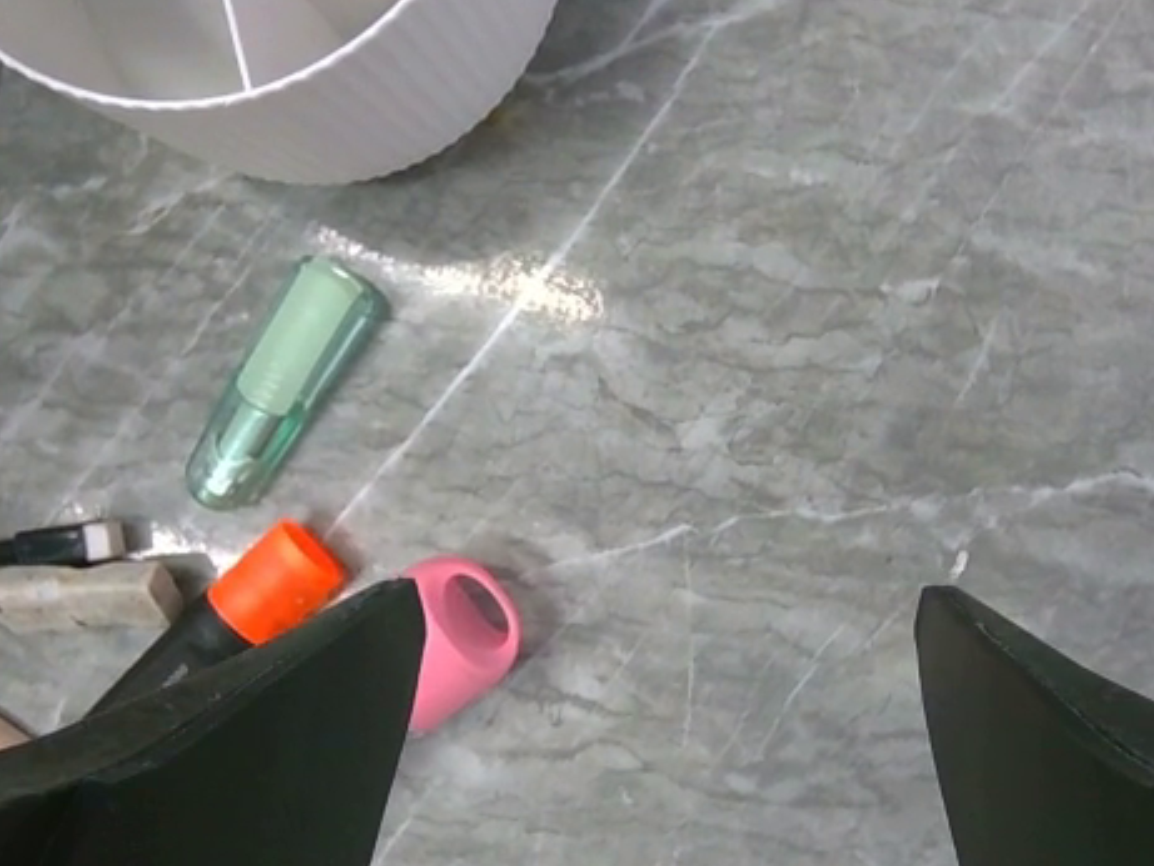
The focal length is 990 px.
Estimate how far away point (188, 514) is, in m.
0.314
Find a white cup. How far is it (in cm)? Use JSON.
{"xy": [269, 31], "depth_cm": 23.1}
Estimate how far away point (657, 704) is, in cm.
30.7
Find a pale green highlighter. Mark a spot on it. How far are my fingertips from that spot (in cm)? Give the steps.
Where the fingertips would meet: at (661, 605), depth ≈ 14.9 cm
Pale green highlighter: at (331, 311), depth ≈ 29.5 cm
Forward = object depth - fingertip depth = 29.5 - 14.9 = 14.6 cm
Right of the fingertips ≈ -10.4 cm
Down from the fingertips ≈ -7.0 cm
Total distance = √(forward² + right² + down²) = √(14.6² + (-10.4)² + (-7.0)²) = 19.2 cm
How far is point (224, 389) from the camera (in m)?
0.301
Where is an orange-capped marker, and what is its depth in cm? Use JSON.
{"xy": [286, 576], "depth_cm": 29.6}
